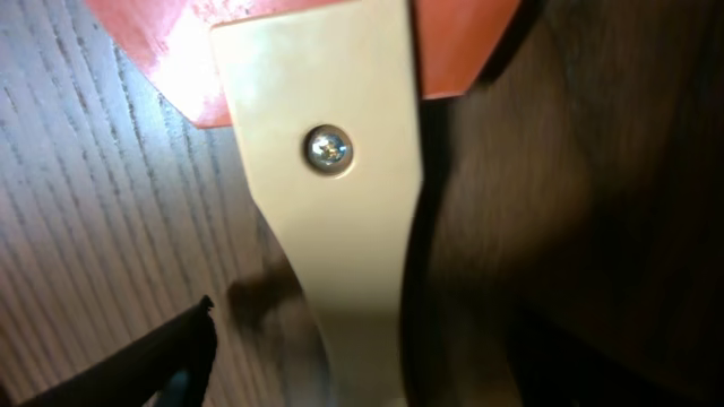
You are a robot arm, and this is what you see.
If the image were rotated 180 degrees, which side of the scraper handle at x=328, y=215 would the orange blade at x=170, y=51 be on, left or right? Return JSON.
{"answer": "right"}
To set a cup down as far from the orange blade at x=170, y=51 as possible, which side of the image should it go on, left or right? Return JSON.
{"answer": "right"}
